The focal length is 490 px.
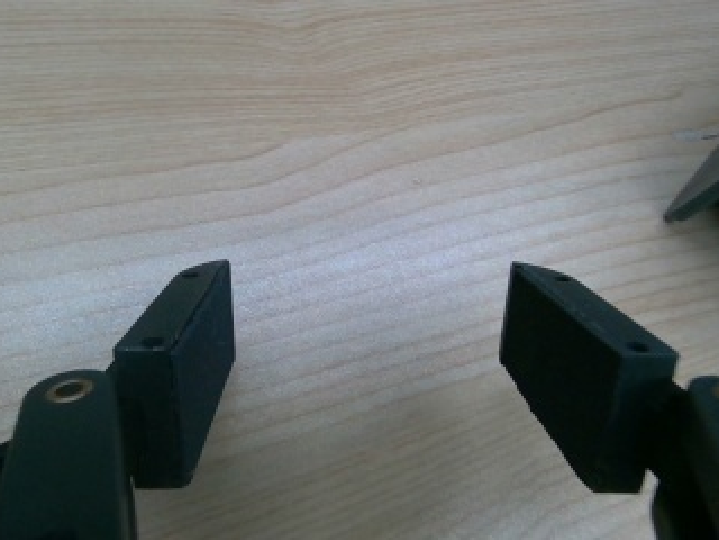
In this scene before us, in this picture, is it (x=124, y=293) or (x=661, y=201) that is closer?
(x=124, y=293)

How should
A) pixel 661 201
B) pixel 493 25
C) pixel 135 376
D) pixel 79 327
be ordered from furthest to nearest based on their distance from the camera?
pixel 493 25 → pixel 661 201 → pixel 79 327 → pixel 135 376

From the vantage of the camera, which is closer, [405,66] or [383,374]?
[383,374]

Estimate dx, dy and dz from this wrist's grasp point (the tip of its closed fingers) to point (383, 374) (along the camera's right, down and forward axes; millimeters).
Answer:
(5, 18, 7)

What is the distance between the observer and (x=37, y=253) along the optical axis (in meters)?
0.114

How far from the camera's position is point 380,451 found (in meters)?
0.113

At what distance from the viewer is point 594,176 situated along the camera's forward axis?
16.6 centimetres

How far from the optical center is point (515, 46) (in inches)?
7.37

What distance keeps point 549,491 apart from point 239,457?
7.3cm

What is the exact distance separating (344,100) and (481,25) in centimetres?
7.1

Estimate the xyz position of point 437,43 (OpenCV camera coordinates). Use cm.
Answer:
(2.8, -8.2, 17.9)

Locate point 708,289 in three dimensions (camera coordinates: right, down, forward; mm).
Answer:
(105, 6, 155)

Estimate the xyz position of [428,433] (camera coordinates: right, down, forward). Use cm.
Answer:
(1.6, 3.9, 11.8)

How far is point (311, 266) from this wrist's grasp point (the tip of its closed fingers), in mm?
22

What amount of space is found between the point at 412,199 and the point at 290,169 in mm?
37

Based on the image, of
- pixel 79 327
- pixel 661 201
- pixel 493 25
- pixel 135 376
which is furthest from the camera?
pixel 493 25

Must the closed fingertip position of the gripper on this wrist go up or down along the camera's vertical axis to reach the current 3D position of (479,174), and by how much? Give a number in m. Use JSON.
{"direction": "up", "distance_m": 0.037}

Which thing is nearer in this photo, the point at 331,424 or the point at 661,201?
the point at 331,424

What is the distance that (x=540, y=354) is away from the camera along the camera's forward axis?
3.52 inches

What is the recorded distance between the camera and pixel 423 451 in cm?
11.6

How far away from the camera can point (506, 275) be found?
14.2 cm

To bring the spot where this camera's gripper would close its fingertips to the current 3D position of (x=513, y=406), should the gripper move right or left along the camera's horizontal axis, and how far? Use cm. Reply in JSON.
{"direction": "right", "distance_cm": 3.8}

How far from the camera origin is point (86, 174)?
4.95 inches

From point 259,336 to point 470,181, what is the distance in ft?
0.267

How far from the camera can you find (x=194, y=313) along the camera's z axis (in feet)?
0.249

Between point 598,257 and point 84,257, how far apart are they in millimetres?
144

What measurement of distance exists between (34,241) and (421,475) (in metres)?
0.109
